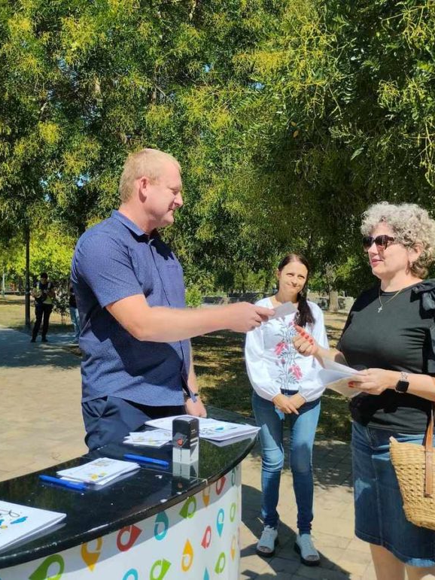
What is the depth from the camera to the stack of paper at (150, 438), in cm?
248.6
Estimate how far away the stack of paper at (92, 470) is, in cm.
207.4
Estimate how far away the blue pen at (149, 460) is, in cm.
225.2
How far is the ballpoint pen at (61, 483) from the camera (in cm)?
197.5
